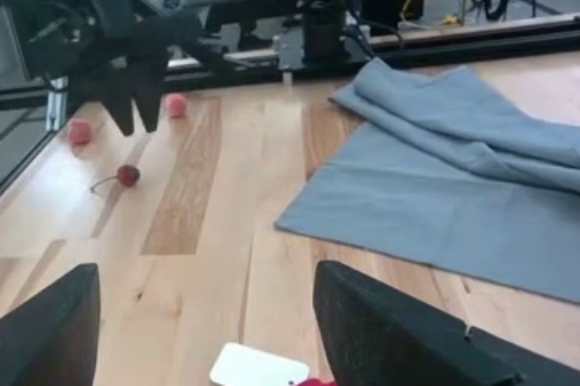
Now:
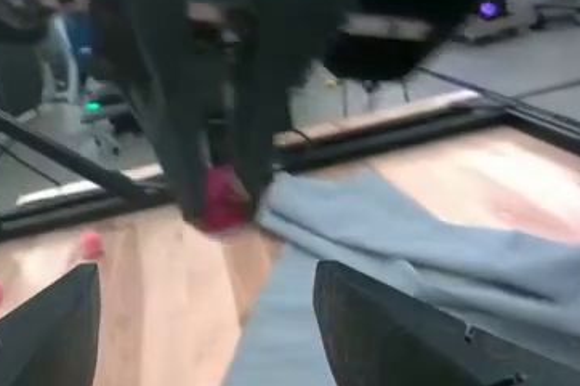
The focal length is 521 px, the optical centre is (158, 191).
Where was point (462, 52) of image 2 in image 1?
out of view
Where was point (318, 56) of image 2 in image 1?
moved
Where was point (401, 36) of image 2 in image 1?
moved
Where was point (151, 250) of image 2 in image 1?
[232, 117]
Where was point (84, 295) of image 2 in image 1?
on the gripper
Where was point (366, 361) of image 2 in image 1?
on the gripper
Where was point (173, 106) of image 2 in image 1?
moved
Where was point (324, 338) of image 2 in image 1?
on the gripper
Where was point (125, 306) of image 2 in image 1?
[202, 155]
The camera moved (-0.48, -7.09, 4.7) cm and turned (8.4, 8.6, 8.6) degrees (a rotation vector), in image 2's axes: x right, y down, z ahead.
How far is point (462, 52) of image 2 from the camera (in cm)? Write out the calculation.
Match in image 1: out of view, so can't triangulate
Depth: about 418.5 cm
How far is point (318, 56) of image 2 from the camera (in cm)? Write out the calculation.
Match in image 1: it moved, so can't triangulate
Depth: about 17.1 cm
